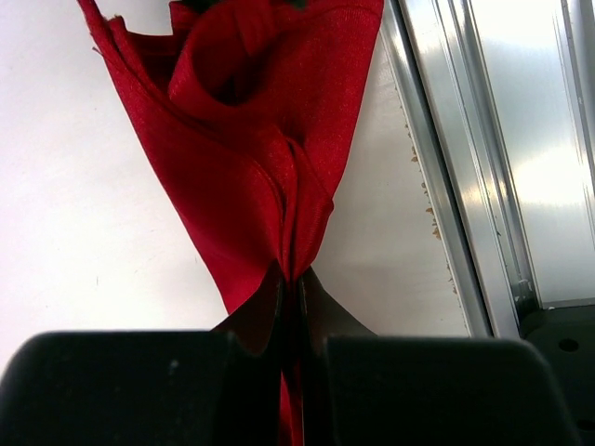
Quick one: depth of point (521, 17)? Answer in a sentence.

From the lens, point (521, 17) is about 110mm away.

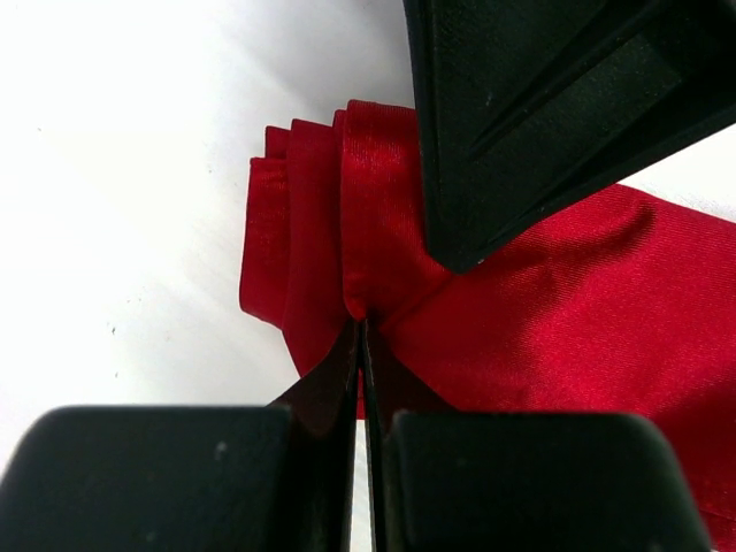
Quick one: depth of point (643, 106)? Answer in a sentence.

From the lens, point (643, 106) is about 84mm away.

